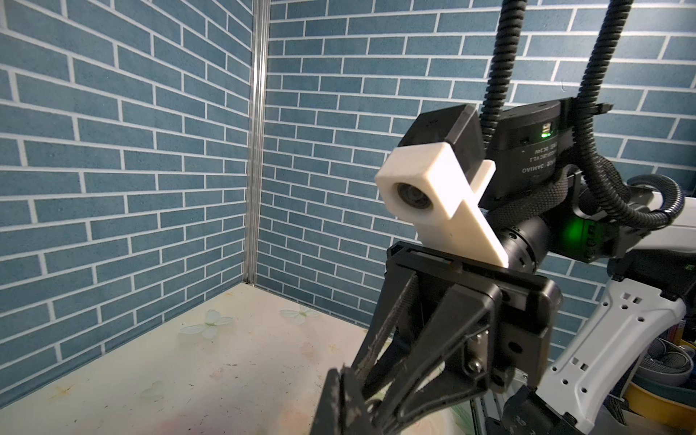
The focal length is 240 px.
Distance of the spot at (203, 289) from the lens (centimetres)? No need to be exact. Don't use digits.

seventy-three centimetres

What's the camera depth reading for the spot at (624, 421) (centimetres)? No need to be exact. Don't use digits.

fifty-one centimetres

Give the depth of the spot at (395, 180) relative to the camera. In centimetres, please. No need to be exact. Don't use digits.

eleven centimetres

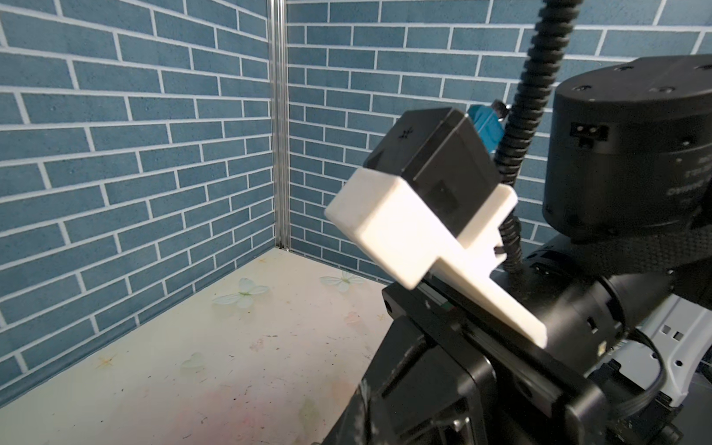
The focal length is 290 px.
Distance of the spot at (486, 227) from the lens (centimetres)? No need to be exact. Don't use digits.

nine centimetres

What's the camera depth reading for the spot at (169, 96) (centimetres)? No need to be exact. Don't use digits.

fifty-five centimetres

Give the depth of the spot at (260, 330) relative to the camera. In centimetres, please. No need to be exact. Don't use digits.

fifty-seven centimetres

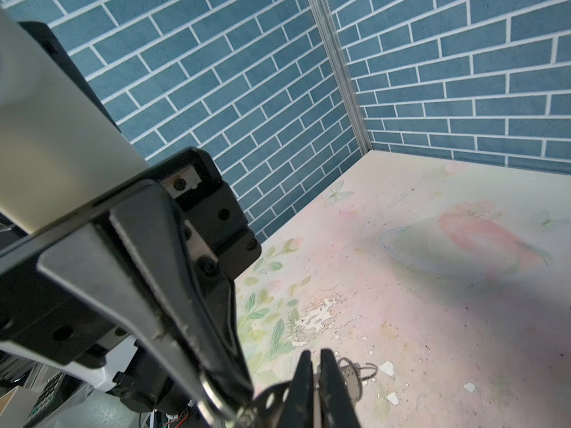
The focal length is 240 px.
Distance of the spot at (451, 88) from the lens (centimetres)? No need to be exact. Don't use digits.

fifty centimetres

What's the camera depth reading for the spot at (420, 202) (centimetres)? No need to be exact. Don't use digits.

fifty-two centimetres

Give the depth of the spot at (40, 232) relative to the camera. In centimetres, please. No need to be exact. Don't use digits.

eleven centimetres

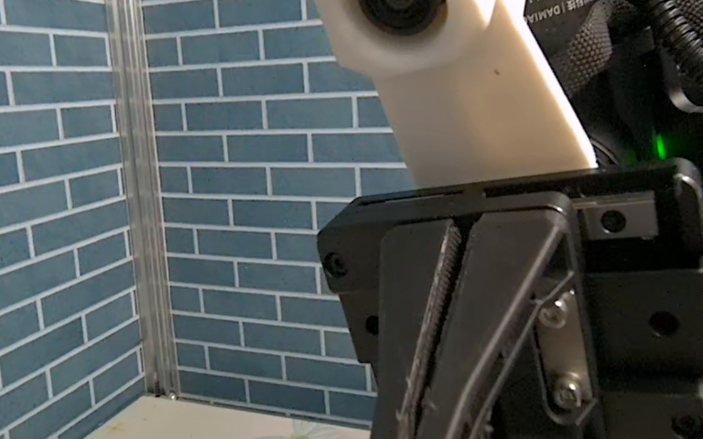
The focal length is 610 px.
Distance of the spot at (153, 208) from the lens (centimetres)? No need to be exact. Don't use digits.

eighty-eight centimetres

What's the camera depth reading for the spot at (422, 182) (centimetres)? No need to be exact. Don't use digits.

eighteen centimetres

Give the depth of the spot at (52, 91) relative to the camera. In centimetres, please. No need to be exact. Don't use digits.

seventy-five centimetres

